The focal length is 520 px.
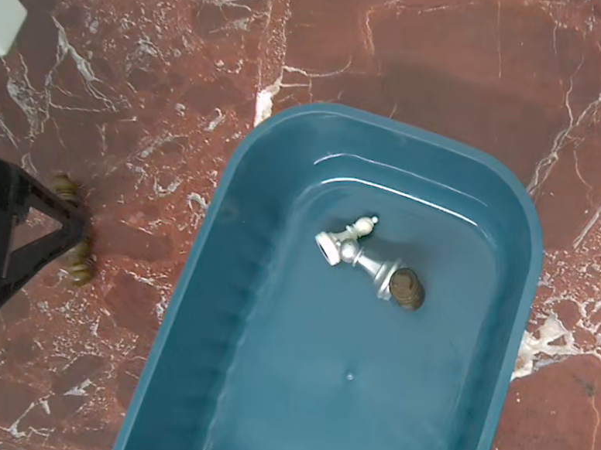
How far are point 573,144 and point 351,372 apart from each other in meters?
0.190

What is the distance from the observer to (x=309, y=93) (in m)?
0.361

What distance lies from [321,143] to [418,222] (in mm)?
71

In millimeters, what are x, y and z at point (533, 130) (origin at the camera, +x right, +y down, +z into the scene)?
(146, -57, 311)

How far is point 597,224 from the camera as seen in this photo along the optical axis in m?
0.286

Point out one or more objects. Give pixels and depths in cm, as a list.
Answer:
- storage box (163,369): 28.3 cm

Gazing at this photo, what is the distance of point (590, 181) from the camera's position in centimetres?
29.3

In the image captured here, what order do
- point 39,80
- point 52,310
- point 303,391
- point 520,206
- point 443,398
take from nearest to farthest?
point 520,206 < point 443,398 < point 303,391 < point 52,310 < point 39,80

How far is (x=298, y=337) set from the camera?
1.047ft

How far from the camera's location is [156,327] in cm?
35.2

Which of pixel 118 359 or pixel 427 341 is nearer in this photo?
pixel 427 341

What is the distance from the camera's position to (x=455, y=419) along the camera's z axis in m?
0.278

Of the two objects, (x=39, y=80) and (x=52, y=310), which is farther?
(x=39, y=80)

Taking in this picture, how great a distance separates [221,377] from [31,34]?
0.262 metres

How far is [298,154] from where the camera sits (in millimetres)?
314

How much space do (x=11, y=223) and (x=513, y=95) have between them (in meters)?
0.275

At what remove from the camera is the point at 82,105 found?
0.404 metres

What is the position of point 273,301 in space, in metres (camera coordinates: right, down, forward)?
(-0.014, 0.044, 0.329)
